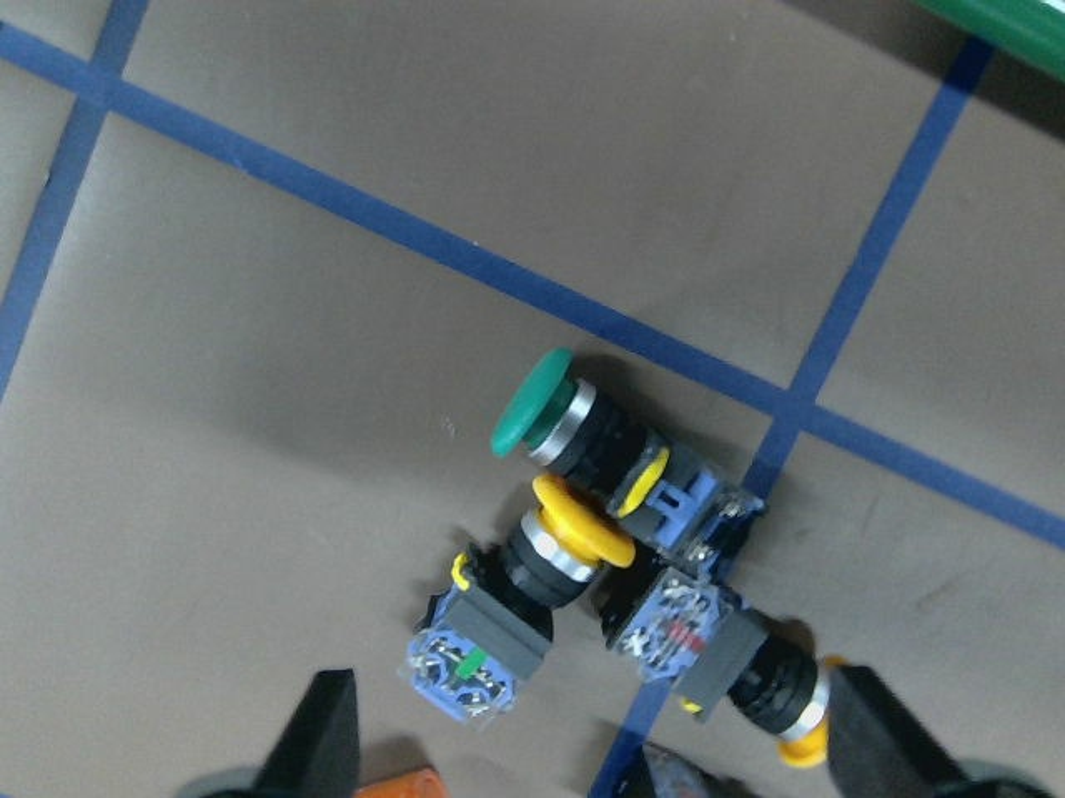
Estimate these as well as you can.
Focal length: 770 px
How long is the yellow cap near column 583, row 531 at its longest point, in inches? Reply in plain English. The real-world length of the yellow cap near column 583, row 531 comes to approximately 1.3 in.
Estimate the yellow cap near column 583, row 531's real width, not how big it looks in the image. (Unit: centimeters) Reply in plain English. Width-wise, the yellow cap near column 583, row 531 comes in at 1.4 cm.
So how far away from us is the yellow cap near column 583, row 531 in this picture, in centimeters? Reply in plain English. Looking through the camera, the yellow cap near column 583, row 531 is about 22.2 cm away.
